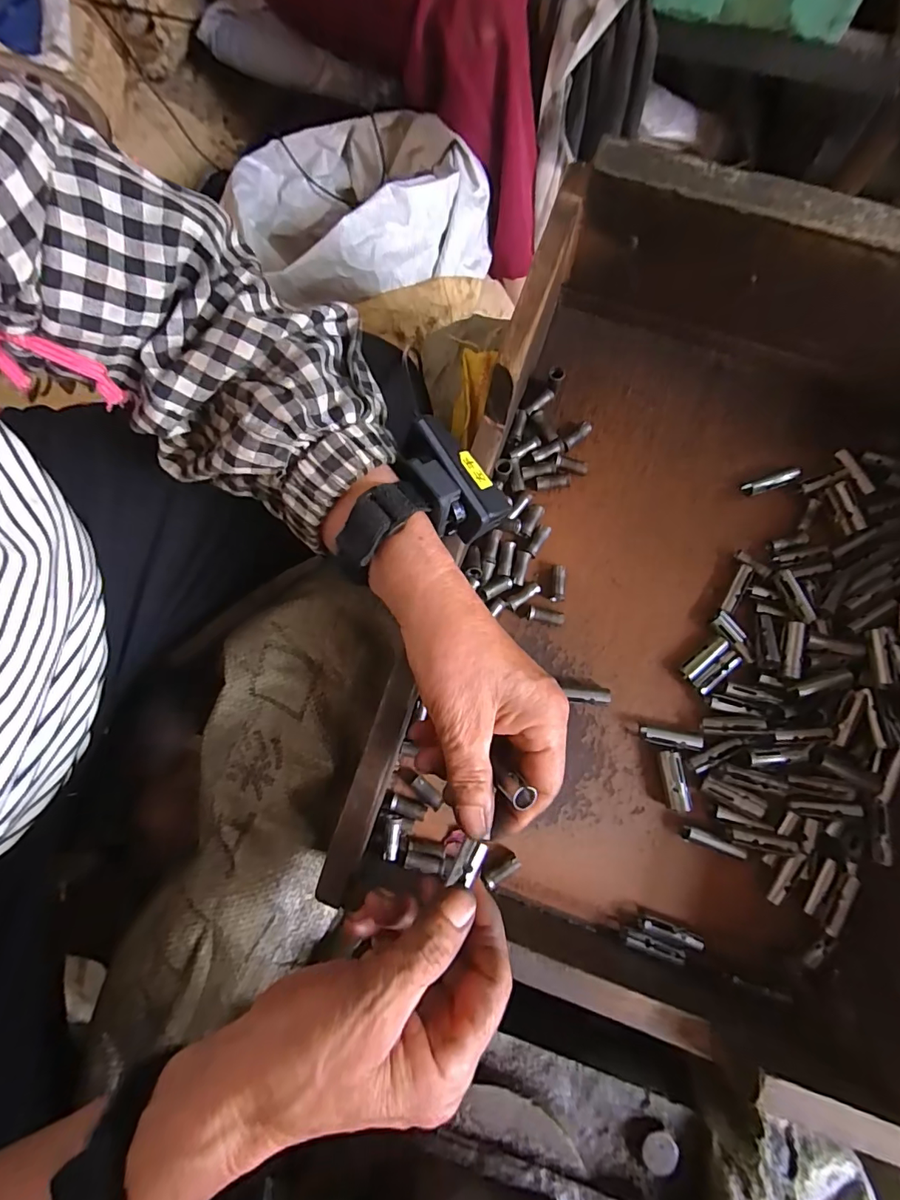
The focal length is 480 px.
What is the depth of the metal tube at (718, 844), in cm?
30.4
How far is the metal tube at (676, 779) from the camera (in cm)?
31.3
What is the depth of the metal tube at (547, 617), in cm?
33.5
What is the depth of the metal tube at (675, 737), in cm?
31.8
